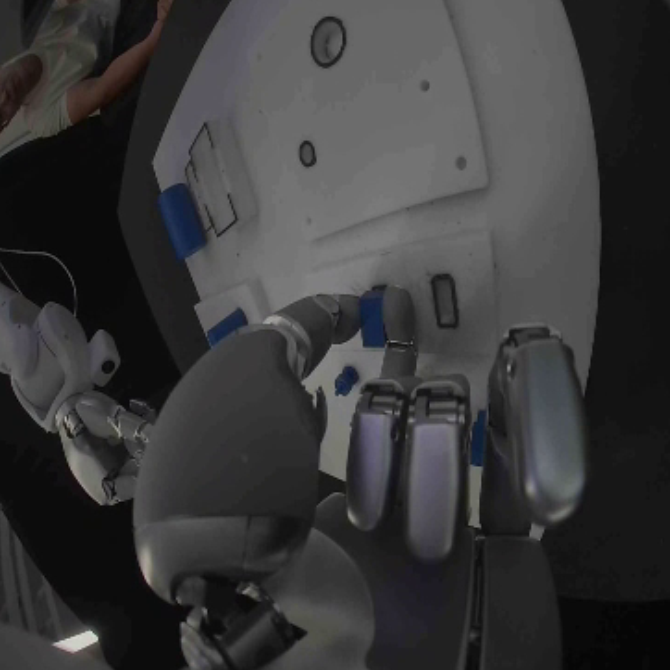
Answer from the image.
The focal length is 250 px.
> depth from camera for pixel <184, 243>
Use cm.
21.9 centimeters.
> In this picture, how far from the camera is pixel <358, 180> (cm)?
12.0 centimeters.
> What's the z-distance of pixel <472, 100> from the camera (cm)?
7.6 centimeters.
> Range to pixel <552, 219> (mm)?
80 millimeters.
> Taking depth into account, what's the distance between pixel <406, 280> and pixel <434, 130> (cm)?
6.2 centimeters.
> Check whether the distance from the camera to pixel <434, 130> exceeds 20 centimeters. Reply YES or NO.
NO.
